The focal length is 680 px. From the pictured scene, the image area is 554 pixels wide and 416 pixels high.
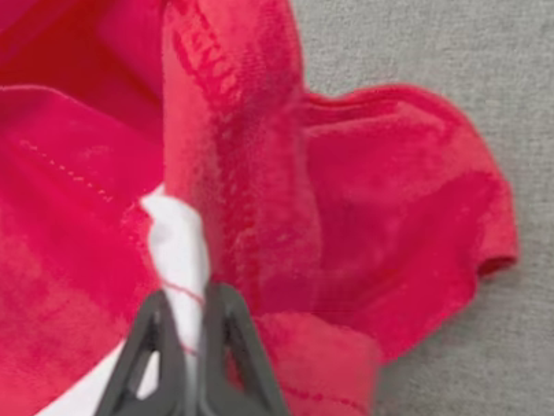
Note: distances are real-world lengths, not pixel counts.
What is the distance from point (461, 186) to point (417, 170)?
1.1 cm

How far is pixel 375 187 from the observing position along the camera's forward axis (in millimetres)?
174

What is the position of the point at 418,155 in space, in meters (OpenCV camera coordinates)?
(0.035, -0.013, 0.179)

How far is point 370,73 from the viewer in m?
0.228

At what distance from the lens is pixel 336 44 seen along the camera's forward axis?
0.796 feet

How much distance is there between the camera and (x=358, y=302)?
0.554 ft

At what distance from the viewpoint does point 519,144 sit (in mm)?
192

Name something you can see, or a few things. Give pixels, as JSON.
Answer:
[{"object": "red shorts", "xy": [13, 247]}]

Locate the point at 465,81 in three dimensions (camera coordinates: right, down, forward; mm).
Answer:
(54, -37, 211)

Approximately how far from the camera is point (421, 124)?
18.3 cm

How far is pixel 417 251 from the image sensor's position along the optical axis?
0.173 m

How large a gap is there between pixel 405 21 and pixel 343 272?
106mm

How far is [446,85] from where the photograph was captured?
0.213 metres
